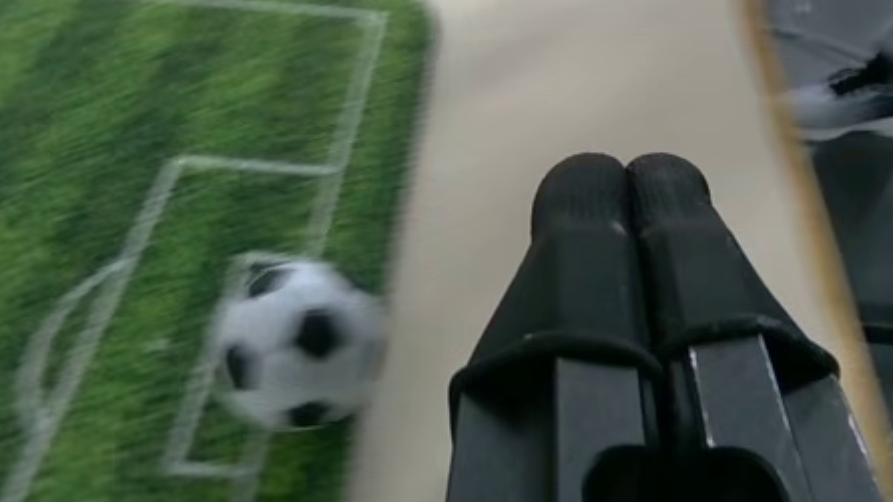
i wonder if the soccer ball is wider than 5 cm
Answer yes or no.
no
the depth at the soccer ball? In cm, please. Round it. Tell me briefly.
It's 12 cm away.
